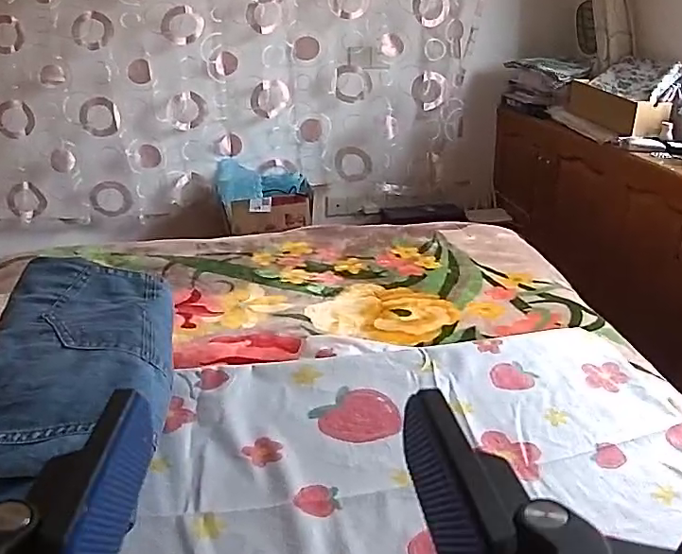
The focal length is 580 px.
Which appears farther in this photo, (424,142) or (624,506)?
(424,142)

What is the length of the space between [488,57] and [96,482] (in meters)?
2.482

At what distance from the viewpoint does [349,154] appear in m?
2.284

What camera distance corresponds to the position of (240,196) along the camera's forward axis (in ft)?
6.923

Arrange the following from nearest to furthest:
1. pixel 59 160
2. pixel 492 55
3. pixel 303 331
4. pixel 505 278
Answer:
1. pixel 303 331
2. pixel 505 278
3. pixel 59 160
4. pixel 492 55

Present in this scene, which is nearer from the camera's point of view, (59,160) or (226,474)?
(226,474)

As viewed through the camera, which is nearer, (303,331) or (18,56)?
(303,331)

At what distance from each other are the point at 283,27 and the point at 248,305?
4.052ft

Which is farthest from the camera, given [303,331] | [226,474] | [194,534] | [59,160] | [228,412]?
[59,160]

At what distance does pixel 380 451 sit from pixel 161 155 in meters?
1.860

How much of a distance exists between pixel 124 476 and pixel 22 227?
2.291m

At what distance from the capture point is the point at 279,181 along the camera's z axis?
2.183 metres

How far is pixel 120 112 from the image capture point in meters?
1.980

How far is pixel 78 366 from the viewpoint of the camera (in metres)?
0.424

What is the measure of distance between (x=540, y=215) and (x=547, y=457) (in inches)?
74.99

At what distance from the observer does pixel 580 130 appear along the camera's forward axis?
6.280 feet

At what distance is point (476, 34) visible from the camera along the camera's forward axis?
2.223 m

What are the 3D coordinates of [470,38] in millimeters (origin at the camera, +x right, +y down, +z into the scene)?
(551, -972, 2217)

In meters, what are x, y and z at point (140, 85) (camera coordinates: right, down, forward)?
(-0.726, -0.703, 1.960)

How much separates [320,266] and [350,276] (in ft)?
0.293

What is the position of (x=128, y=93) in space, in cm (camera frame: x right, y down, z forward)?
(-77.4, -67.7, 196.0)

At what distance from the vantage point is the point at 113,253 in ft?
4.865

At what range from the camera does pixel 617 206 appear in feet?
5.851
